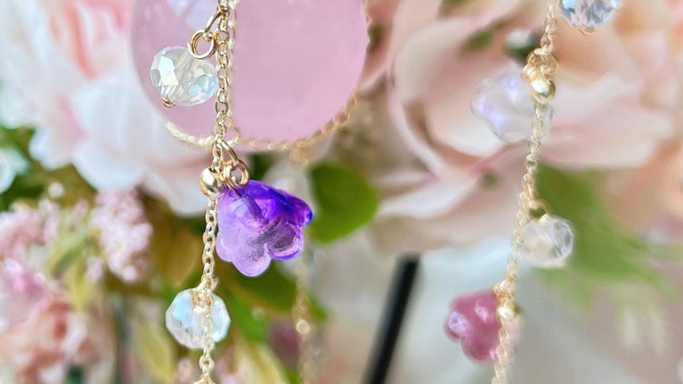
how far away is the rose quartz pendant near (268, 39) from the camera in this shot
27.2 cm
